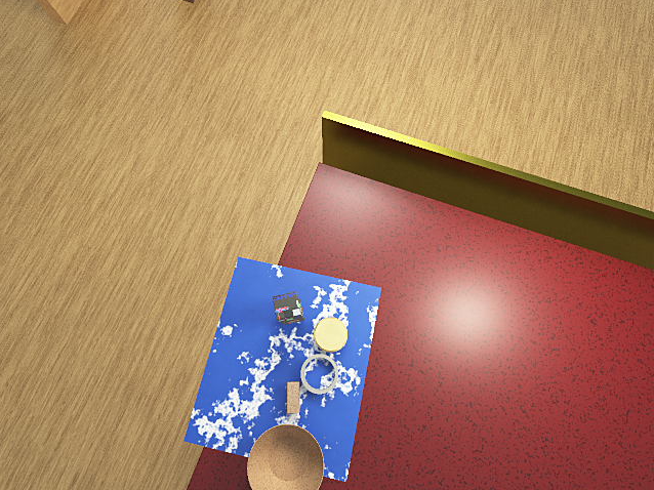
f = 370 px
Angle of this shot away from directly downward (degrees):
16
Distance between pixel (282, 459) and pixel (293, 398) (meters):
0.14
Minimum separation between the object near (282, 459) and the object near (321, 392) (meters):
0.08
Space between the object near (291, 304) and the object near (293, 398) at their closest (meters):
0.14
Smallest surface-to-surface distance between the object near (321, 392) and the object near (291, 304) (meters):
0.09
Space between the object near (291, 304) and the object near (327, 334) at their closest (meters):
0.03
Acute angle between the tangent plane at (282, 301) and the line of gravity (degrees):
90
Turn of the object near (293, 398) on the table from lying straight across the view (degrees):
88
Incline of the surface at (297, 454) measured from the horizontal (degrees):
0
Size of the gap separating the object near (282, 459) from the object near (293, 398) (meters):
0.03
